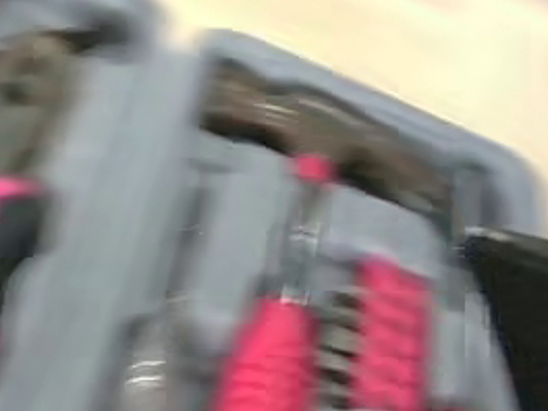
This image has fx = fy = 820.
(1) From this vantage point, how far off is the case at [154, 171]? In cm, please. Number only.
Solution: 21.0
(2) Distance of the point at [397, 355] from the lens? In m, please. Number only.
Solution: 0.204
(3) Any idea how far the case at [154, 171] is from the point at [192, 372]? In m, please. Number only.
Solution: 0.055
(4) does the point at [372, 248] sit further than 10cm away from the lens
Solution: Yes.
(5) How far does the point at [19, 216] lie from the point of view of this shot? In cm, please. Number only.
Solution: 18.2
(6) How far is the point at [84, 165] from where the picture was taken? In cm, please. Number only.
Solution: 20.5
